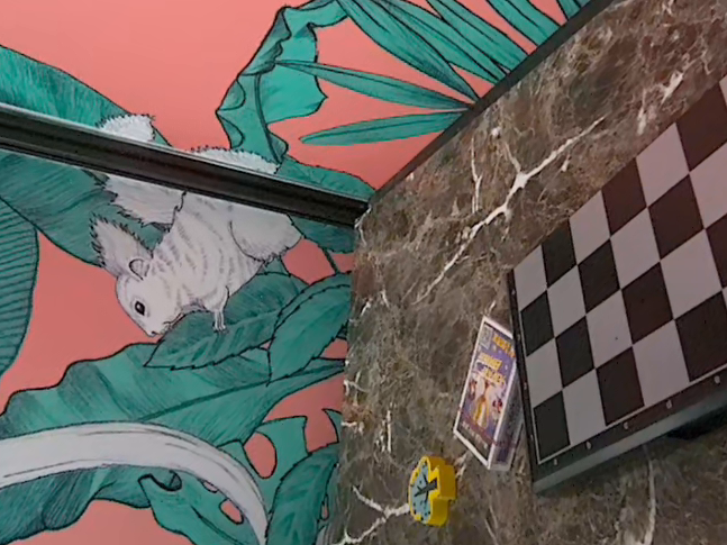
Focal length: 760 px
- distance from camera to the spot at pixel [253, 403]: 872 mm
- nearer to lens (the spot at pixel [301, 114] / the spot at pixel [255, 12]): the spot at pixel [255, 12]
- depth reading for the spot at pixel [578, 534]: 461 mm
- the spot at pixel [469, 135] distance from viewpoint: 680 mm
